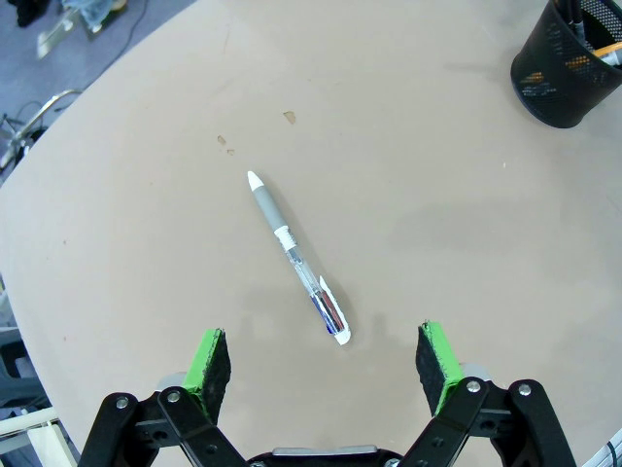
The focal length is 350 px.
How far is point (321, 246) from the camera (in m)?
0.248
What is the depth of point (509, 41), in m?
0.244
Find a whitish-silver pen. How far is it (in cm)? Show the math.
Location: (296, 264)
Edge pixels: (252, 171), (346, 341)
Apparent span = sqrt((346 - 252)**2 + (341 - 171)**2) = 194 px
True span ~ 13.8 cm
Distance = focal length * true span / apparent span = 350 * 13.8 / 194 = 24.9 cm
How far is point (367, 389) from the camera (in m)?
0.232
